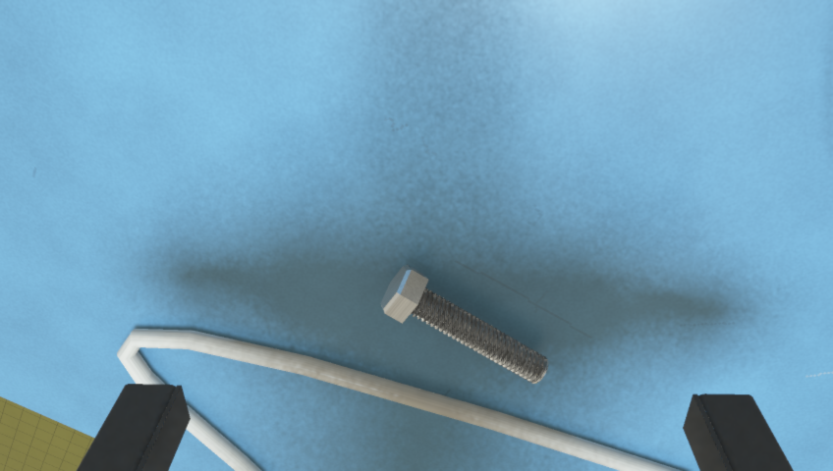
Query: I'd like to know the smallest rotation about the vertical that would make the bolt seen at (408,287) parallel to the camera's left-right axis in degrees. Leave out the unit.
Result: 32
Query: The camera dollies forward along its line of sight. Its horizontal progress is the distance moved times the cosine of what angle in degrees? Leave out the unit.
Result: 57
